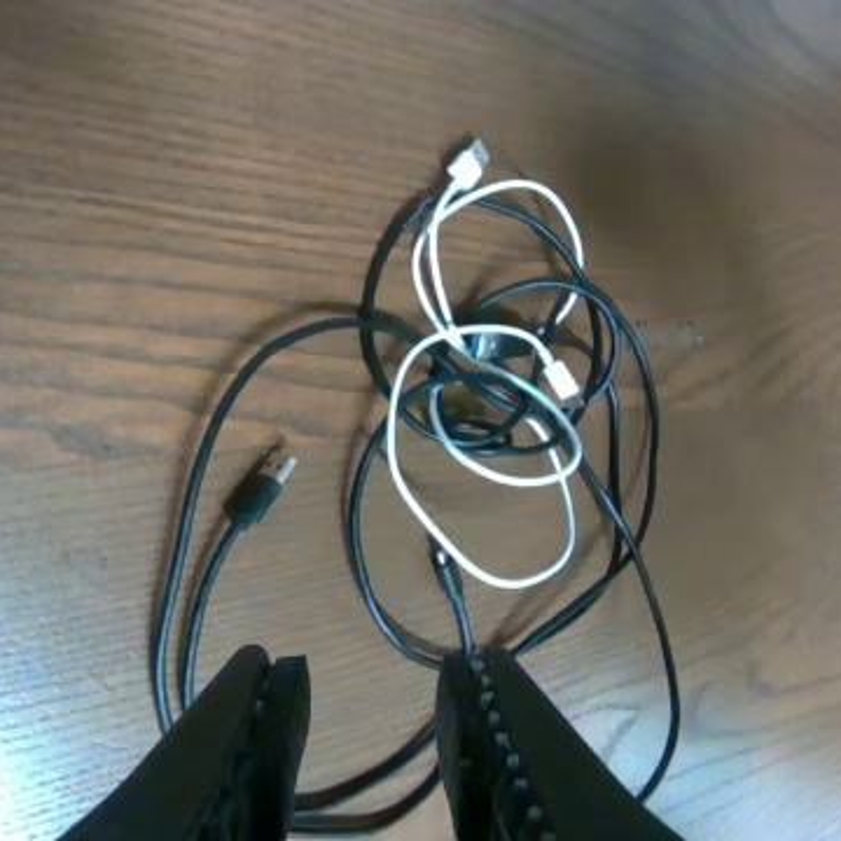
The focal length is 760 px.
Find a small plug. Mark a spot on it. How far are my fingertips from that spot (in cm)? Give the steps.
Where the fingertips would meet: pixel (367, 689), depth ≈ 9.5 cm
Small plug: pixel (258, 491), depth ≈ 29.6 cm
Ahead = object depth - fingertip depth = 29.6 - 9.5 = 20.1 cm
Right of the fingertips ≈ -4.4 cm
Down from the fingertips ≈ -0.6 cm
Distance = √(ahead² + right² + down²) = √(20.1² + (-4.4)² + (-0.6)²) = 20.6 cm
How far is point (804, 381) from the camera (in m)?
0.561
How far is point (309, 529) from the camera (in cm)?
31.7
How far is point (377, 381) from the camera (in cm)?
33.4
